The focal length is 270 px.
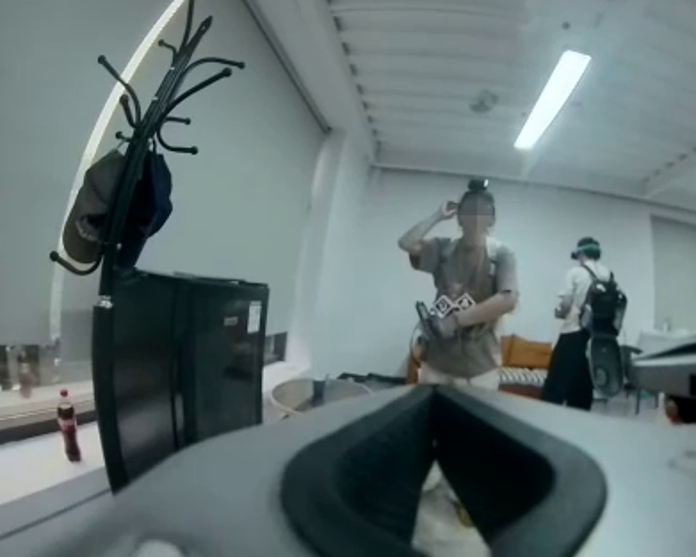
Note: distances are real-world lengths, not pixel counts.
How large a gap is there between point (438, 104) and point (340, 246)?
5.605ft

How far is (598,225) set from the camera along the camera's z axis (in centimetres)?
239.6

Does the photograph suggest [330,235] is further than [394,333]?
No

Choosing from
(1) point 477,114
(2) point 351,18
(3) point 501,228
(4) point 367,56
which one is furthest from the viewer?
(3) point 501,228

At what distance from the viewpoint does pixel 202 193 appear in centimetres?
130.7

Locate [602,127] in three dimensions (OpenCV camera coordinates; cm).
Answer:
(238.2, -146.7, 156.7)

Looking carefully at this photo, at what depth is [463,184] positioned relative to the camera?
2.978 metres

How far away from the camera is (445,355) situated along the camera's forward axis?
111.9cm

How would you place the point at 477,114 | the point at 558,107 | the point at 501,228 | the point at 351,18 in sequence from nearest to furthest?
1. the point at 558,107
2. the point at 351,18
3. the point at 477,114
4. the point at 501,228

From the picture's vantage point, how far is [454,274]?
46.81 inches

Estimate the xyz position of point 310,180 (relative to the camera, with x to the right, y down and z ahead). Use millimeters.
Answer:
(-361, -873, 2374)

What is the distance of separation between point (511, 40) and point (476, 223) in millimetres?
1467

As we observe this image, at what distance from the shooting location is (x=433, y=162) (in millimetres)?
3038

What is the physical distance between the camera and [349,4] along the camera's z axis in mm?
1309

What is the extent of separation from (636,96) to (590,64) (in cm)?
73.3

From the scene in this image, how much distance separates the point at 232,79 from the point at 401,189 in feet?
7.746

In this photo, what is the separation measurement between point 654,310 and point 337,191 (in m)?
4.263

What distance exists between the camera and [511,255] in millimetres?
1054

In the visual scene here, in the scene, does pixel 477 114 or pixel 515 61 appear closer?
pixel 515 61

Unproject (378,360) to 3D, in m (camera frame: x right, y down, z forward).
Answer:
(0.325, 0.954, 3.073)

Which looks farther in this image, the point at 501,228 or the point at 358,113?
the point at 501,228

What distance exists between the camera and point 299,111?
6.501 feet

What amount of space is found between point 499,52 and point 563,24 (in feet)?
1.698
